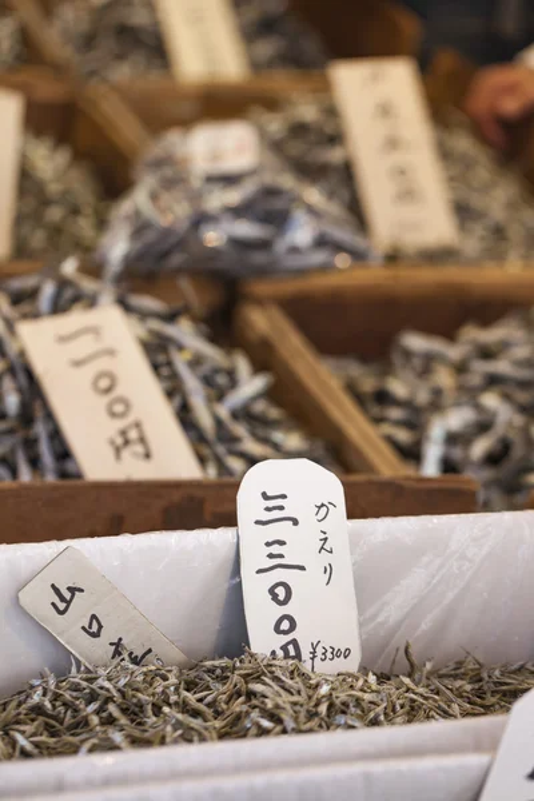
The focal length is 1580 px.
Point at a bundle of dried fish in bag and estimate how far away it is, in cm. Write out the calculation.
Position in the image: (226, 215)
Edge pixels: (116, 204), (359, 228)
Apparent size = sqrt((359 - 116)**2 + (228 - 204)**2) = 244 px
Real size ~ 25.7 cm
Distance = focal length * real size / apparent size = 1580 * 25.7 / 244 = 166.4 cm
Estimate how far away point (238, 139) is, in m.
1.734
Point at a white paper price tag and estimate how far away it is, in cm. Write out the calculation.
Position in the image: (297, 566)
Edge pixels: (281, 462), (318, 670)
Apparent size = sqrt((318 - 281)**2 + (670 - 462)**2) = 211 px
Real size ~ 13.6 cm
Distance = focal length * real size / apparent size = 1580 * 13.6 / 211 = 101.8 cm
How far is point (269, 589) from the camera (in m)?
1.009
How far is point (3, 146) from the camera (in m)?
1.742
